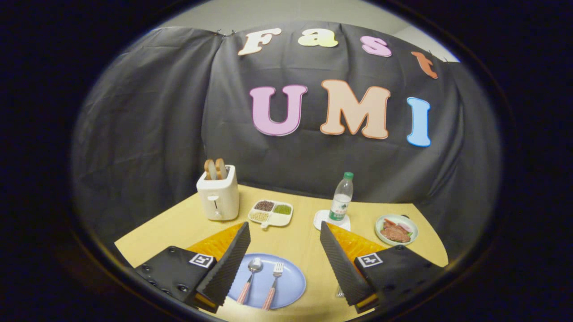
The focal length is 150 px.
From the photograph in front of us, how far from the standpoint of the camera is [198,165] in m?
0.881

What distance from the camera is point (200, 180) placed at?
0.445 metres

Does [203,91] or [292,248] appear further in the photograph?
[203,91]

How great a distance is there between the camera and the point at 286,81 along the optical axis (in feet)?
2.096

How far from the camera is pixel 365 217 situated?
0.537 m

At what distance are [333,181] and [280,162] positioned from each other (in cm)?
30.6

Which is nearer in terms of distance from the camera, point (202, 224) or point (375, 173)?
point (202, 224)

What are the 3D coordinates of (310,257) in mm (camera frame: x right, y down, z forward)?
(62, 304, 348)

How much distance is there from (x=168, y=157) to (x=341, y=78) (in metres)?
1.116

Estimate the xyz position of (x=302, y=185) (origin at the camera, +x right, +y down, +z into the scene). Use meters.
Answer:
(0.072, 0.120, 0.794)

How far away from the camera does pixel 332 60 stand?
54.7 centimetres

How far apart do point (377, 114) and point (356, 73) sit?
272 millimetres

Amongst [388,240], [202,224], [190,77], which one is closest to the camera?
[388,240]

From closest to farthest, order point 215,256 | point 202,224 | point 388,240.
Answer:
point 215,256 < point 388,240 < point 202,224

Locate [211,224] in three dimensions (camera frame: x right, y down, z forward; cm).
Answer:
(-29.0, 24.3, 44.6)

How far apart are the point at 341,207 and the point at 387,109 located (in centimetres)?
58.6

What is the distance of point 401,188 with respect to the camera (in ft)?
2.091

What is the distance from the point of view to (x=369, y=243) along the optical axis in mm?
89

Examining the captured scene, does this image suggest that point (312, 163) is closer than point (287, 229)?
No

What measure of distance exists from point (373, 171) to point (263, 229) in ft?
1.985

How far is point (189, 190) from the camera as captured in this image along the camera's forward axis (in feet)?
2.792

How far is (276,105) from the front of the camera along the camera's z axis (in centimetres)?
69.1

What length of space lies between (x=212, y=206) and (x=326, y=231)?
452 mm
